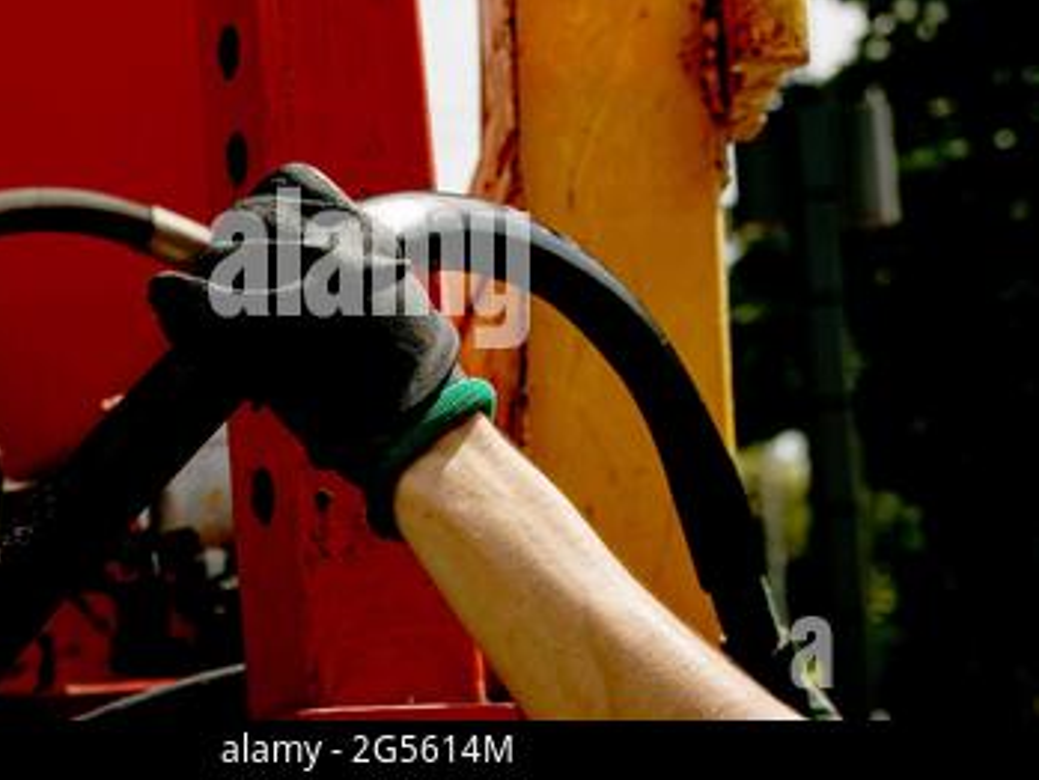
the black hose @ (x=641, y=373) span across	0.03 metres
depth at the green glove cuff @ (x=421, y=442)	1.26 metres
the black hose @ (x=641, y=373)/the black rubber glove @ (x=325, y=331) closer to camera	The black rubber glove
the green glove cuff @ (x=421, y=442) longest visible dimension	0.08 metres
